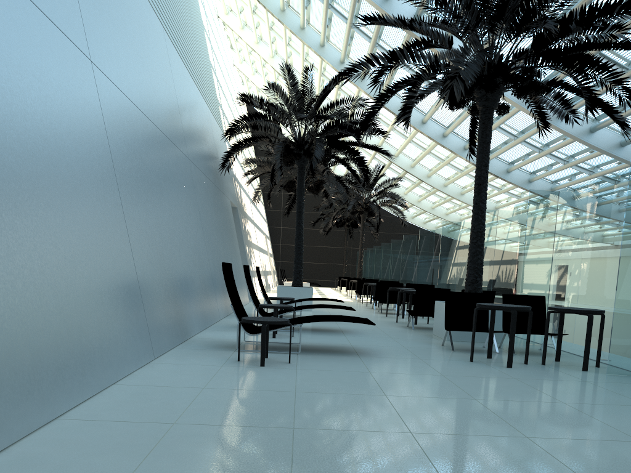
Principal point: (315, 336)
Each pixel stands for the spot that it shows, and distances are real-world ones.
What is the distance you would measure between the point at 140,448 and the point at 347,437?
4.28 ft

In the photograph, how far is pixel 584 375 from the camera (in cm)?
644

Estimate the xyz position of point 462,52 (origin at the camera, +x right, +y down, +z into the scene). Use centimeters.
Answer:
(214, -413, 780)

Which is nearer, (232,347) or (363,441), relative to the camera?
(363,441)

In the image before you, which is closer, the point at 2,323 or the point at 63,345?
the point at 2,323

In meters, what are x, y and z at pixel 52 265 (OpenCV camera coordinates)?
(-1.96, -0.53, 4.01)

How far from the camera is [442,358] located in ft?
23.9

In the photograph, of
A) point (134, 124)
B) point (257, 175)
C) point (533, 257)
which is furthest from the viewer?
point (257, 175)

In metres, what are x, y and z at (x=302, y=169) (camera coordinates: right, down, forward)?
(-0.35, -4.69, 15.03)

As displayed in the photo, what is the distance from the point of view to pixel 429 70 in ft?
28.6

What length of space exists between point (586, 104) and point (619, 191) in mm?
1694

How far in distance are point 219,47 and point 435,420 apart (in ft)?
79.1

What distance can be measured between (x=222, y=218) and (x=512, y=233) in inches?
292

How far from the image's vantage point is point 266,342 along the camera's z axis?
21.7ft

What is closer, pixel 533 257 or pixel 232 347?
pixel 232 347

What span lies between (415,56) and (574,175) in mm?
12872

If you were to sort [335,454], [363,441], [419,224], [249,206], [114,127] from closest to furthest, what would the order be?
[335,454]
[363,441]
[114,127]
[249,206]
[419,224]

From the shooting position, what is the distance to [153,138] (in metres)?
8.00

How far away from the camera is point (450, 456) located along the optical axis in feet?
10.8

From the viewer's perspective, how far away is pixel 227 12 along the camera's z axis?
25.5 metres

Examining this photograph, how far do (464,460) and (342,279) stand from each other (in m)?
27.9

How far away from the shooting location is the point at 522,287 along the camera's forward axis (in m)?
9.30

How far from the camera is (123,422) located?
3661mm
